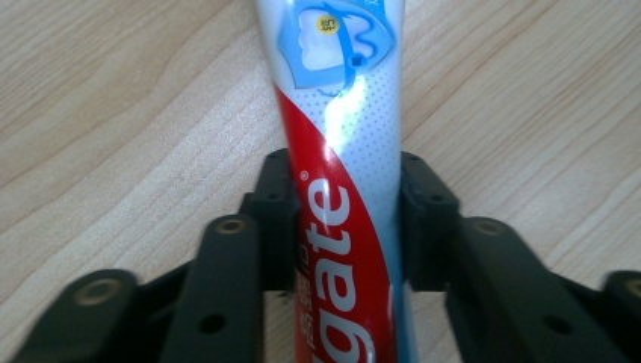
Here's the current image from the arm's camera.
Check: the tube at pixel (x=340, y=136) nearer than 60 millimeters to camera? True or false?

false

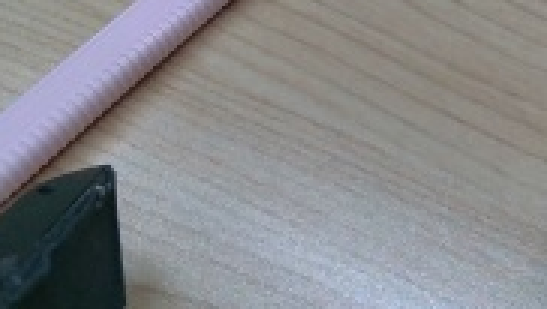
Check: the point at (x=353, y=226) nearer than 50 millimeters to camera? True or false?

false

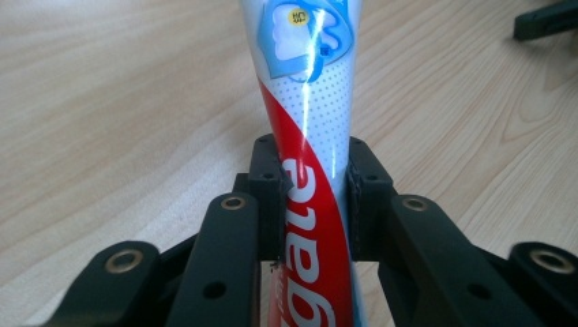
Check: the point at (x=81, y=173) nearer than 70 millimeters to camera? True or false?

false

